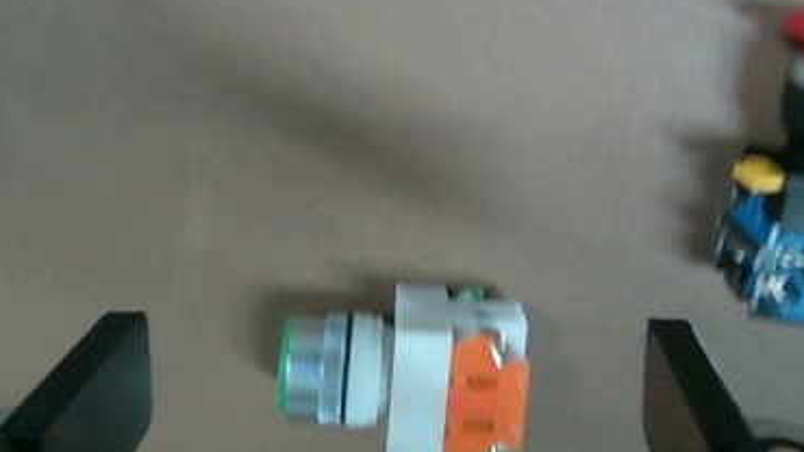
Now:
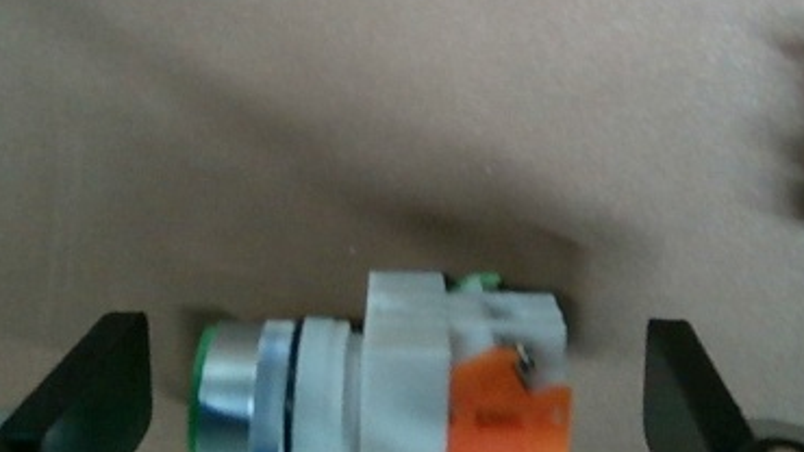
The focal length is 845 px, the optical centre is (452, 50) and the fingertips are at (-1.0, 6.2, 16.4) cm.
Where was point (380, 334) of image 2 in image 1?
[405, 324]
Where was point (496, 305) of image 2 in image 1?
[482, 309]
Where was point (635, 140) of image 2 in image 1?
[580, 197]
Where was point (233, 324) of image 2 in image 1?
[305, 316]
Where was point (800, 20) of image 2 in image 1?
[693, 125]
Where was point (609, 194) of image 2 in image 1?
[561, 232]
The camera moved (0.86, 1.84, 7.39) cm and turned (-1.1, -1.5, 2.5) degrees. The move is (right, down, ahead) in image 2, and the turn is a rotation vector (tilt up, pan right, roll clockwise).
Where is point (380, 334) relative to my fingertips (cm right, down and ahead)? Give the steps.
Same point in image 1: (405, 324)
Lens distortion: small
With the camera's turn undone = (405, 324) rotated by (1.1, 1.5, -2.5) degrees = (439, 307)
Parallax in x = 439 - 380 = 59 px
Pixels from centre = 439 - 452 = -13 px
Depth = (focal length · move right - pixels from centre · move ahead) / parallax = (845 · 0.86 - (-13) · 7.39) / 59 = (726.7 - (-96.07)) / 59 = 822.77 / 59 = 13.9 cm
Right of the camera = (x - centre x) · depth / focal length = (380 - 452) · 13.9 / 845 = -1.2 cm
Down from the camera = (y - centre y) · depth / focal length = (334 - 50) · 13.9 / 845 = 4.7 cm
Offset = (right, down, depth) - fingertips = (-1.2, 4.7, 13.9) - (-1.0, 6.2, 16.4) = (-0.2, -1.5, -2.5) cm
Between the fingers? maybe
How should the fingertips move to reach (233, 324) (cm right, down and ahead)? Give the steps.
Same point in image 1: (305, 316)
Lens distortion: small
With the camera's turn undone = (305, 316) rotated by (1.1, 1.5, -2.5) degrees = (340, 303)
Parallax in x = 340 - 233 = 107 px
Pixels from centre = 340 - 452 = -112 px
Depth = (focal length · move right - pixels from centre · move ahead) / parallax = (845 · 0.86 - (-112) · 7.39) / 107 = (726.7 - (-827.68)) / 107 = 1554.38 / 107 = 14.5 cm
Right of the camera = (x - centre x) · depth / focal length = (233 - 452) · 14.5 / 845 = -3.8 cm
Down from the camera = (y - centre y) · depth / focal length = (324 - 50) · 14.5 / 845 = 4.7 cm
Offset = (right, down, depth) - fingertips = (-3.8, 4.7, 14.5) - (-1.0, 6.2, 16.4) = (-2.8, -1.5, -1.9) cm
Between the fingers? maybe
